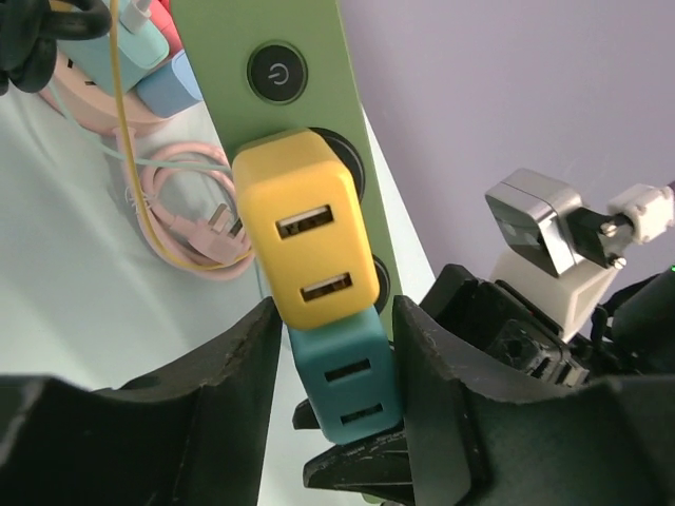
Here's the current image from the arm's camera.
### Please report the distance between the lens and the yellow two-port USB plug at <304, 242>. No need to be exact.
9 centimetres

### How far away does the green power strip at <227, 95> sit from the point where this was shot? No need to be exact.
11 centimetres

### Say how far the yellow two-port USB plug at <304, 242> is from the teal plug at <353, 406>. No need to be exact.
5 centimetres

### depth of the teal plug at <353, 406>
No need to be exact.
11 centimetres

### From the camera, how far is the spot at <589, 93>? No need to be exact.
40 centimetres

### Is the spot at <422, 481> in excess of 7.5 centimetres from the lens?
Yes

